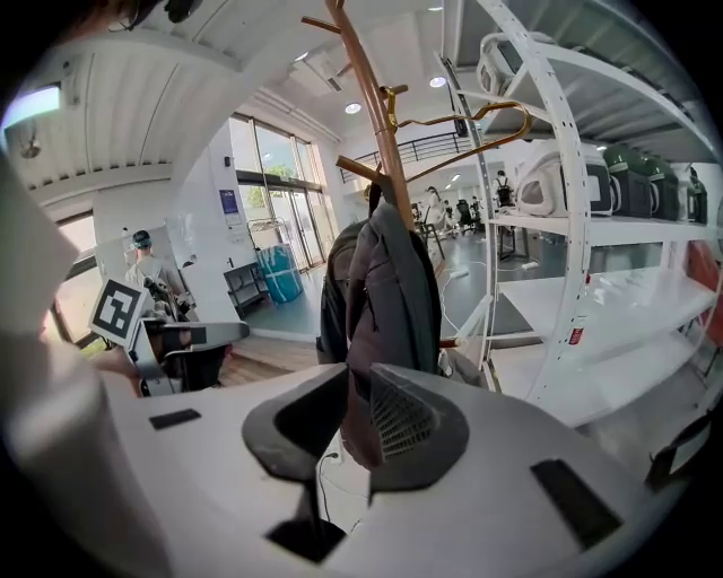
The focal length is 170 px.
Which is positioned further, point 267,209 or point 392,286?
point 267,209

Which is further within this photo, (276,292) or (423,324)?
(276,292)

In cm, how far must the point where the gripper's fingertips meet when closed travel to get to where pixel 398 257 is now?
10.1

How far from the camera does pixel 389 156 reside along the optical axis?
23.7cm

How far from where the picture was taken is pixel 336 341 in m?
0.36

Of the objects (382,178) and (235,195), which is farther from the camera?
(235,195)

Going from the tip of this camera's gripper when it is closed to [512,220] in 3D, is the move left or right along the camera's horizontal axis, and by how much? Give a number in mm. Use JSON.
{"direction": "right", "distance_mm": 575}

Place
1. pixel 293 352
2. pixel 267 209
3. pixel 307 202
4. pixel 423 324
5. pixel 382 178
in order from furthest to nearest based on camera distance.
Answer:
pixel 307 202
pixel 267 209
pixel 293 352
pixel 382 178
pixel 423 324

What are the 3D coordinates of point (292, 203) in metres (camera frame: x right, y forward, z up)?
(-1.882, 4.131, 2.136)

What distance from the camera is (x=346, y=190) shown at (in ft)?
18.59

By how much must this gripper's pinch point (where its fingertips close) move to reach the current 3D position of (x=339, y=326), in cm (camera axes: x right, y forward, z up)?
(-4.2, 25.4, -4.2)

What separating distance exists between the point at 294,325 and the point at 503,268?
8.579 ft

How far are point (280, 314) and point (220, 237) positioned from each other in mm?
1641

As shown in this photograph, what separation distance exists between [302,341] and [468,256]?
2674 millimetres

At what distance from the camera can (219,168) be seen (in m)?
2.14

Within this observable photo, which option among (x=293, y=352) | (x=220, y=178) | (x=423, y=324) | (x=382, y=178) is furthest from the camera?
(x=220, y=178)

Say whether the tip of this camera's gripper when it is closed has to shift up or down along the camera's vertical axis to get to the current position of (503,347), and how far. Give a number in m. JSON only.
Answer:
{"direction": "down", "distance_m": 0.382}

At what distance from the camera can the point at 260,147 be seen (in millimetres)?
3127

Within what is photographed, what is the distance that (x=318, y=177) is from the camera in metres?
4.96

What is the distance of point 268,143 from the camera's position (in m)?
3.33

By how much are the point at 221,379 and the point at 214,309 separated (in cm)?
95.2

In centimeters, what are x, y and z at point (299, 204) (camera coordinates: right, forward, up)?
(-177.1, 443.0, 223.3)

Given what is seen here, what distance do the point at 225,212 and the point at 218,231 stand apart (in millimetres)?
398

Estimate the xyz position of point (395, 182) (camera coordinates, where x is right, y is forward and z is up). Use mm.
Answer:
(54, 246, 162)

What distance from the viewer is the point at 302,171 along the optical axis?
4442mm

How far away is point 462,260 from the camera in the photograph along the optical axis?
241.0cm

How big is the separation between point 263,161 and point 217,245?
261.6 cm
